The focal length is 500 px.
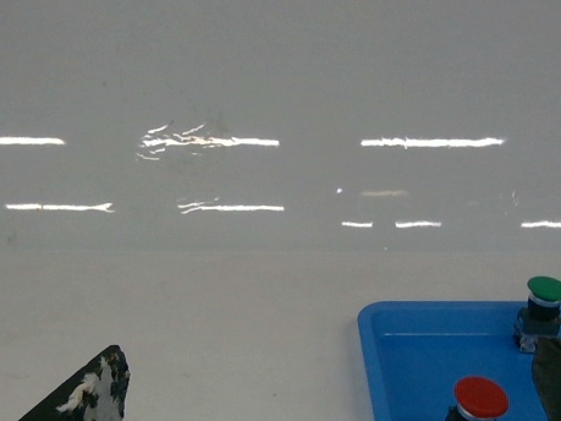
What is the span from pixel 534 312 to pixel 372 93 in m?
0.372

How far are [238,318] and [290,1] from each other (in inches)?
17.20

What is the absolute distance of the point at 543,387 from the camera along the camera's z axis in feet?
0.319

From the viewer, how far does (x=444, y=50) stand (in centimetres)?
69.9

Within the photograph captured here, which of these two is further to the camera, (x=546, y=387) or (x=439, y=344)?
(x=439, y=344)

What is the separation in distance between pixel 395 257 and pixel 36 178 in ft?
1.760

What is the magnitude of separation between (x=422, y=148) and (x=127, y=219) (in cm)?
44.2

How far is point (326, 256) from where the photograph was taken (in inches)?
27.94

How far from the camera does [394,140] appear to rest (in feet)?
2.337

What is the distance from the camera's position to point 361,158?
0.716 m

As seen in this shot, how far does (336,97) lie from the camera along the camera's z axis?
27.96 inches

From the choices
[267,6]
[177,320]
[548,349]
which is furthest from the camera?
[267,6]

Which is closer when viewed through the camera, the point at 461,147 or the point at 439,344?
the point at 439,344

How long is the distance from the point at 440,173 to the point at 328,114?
183mm

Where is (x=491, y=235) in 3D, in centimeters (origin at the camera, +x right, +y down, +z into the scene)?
(31.2, 3.7, 71.6)

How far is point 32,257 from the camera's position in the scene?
2.364 feet

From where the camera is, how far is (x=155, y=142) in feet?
2.383

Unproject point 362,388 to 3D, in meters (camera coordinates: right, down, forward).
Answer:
(0.079, 0.172, 0.462)

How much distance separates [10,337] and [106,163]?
0.282 m

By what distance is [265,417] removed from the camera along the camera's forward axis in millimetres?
434

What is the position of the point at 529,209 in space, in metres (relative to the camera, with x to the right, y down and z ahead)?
(0.365, -0.001, 0.712)

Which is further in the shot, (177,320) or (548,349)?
(177,320)

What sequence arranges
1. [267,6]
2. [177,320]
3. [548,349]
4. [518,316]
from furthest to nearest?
1. [267,6]
2. [177,320]
3. [518,316]
4. [548,349]
